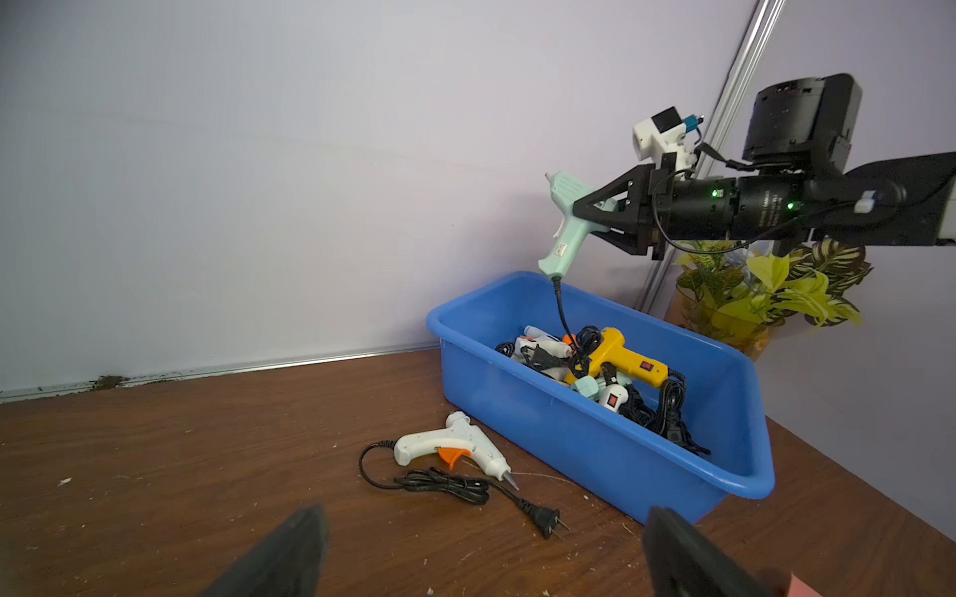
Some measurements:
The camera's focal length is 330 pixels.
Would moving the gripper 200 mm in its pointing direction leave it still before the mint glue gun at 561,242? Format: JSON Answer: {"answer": true}
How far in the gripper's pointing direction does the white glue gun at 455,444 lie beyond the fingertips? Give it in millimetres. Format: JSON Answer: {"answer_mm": 236}
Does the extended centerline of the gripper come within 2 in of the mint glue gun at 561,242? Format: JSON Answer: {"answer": false}
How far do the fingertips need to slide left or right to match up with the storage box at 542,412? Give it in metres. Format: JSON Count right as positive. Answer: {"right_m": 0.074}
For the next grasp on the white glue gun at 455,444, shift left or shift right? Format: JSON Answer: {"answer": "left"}
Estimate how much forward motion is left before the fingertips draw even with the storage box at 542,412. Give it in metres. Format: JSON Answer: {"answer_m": 0.237}
